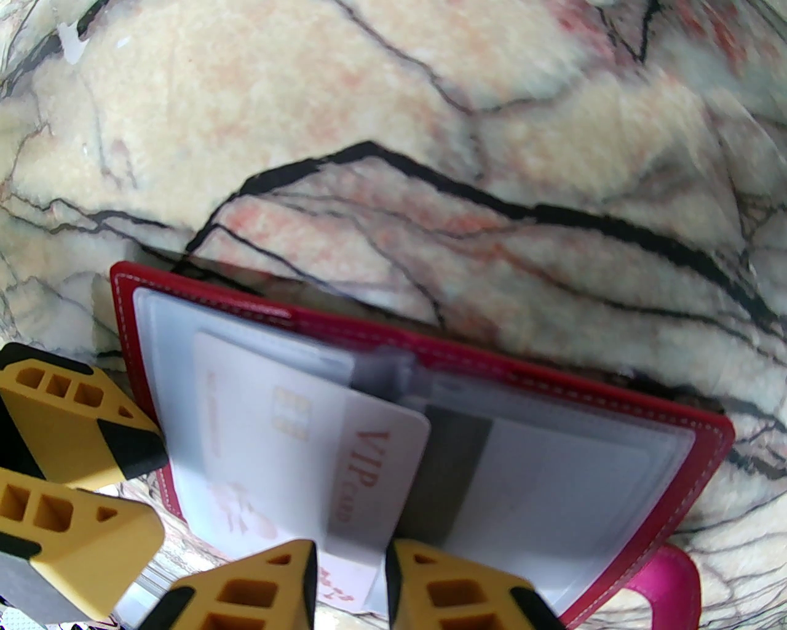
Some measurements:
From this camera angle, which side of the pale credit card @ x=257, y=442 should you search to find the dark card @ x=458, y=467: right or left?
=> right
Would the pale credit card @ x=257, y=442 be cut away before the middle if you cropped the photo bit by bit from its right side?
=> no
